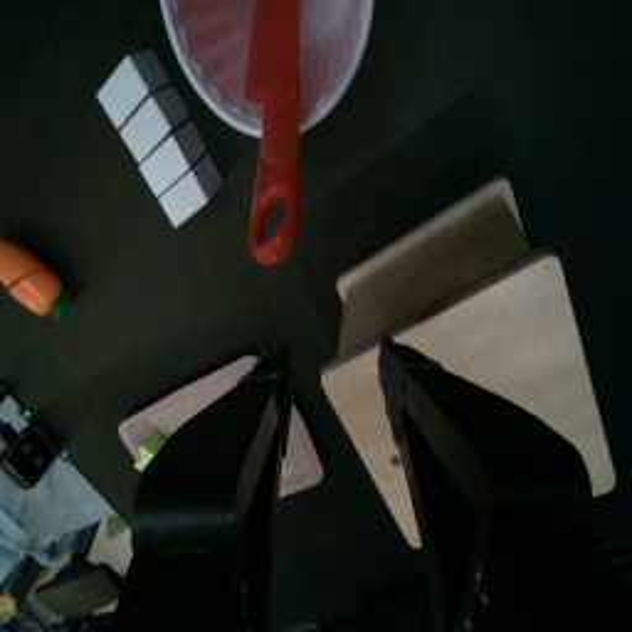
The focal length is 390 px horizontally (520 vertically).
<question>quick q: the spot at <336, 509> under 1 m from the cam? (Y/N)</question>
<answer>Y</answer>
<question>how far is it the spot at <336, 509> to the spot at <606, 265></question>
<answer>approx. 0.341 m</answer>
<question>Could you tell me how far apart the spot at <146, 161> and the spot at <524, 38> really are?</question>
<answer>approx. 0.276 m</answer>
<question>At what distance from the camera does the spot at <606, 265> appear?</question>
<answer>approx. 0.313 m</answer>
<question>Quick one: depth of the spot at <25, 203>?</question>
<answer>approx. 0.364 m</answer>
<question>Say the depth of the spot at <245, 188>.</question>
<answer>approx. 0.328 m</answer>
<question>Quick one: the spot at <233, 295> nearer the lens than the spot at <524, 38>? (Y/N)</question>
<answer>N</answer>
